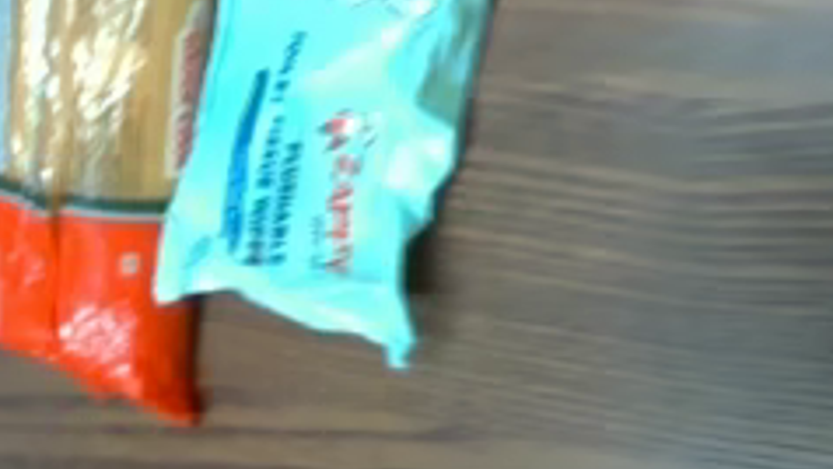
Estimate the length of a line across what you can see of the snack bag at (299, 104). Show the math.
Actual size ≈ 6.8 cm
Edges: (204, 93), (461, 125)
Size in pixels = √((461 − 204)² + (125 − 93)²) = 259 px
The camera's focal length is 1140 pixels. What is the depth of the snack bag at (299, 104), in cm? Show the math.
Depth = focal length × actual size ÷ size in pixels = 1140 × 6.8 ÷ 259 = 29.9 cm
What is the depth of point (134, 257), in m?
0.32
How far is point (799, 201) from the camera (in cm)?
26.1
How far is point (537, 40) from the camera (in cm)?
28.5
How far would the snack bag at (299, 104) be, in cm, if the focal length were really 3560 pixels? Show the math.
Depth = focal length × actual size ÷ size in pixels = 3560 × 6.8 ÷ 259 = 93.5 cm
